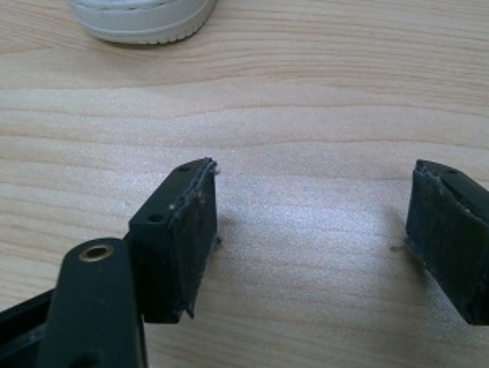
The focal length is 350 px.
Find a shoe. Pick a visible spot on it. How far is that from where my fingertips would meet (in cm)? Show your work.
Where the fingertips would meet: at (312, 193), depth: about 11.2 cm
Shoe: at (131, 10), depth: about 12.7 cm
Forward = object depth - fingertip depth = 12.7 - 11.2 = 1.5 cm
Right of the fingertips: about -6.4 cm
Down from the fingertips: about -6.5 cm
Distance = sqrt(forward^2 + right^2 + down^2) = sqrt(1.5^2 + (-6.4)^2 + (-6.5)^2) = 9.2 cm
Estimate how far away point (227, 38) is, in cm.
14.8
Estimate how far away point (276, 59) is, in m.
0.143
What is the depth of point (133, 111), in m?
0.129
